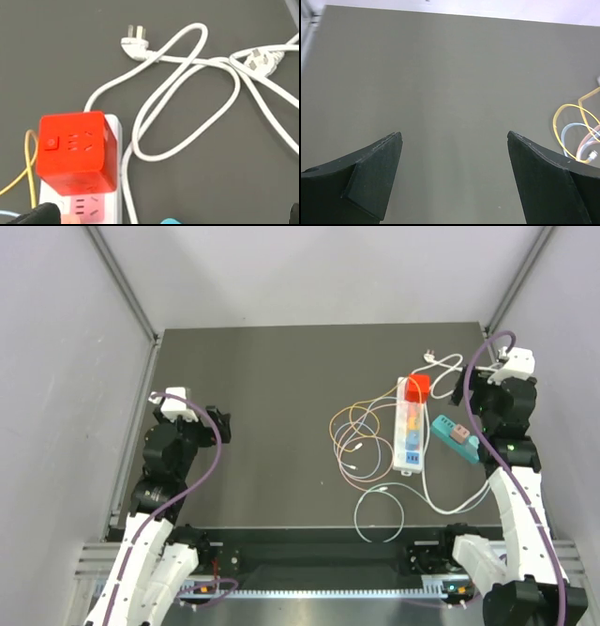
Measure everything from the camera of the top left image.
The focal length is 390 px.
[INFO] the spot at (282, 134) vs the red cube adapter at (75, 153) depth delta: 63 mm
[INFO] the spot at (178, 112) vs the spot at (109, 159) depth delta: 95 mm
[INFO] the spot at (261, 183) vs the spot at (71, 83) closest: the spot at (261, 183)
[INFO] the red cube adapter at (75, 153) to the spot at (251, 76) dist: 206 mm
[INFO] range the spot at (109, 159) to the spot at (71, 83): 164 mm
[INFO] the spot at (162, 106) depth value: 456 mm
[INFO] the spot at (251, 76) depth value: 420 mm
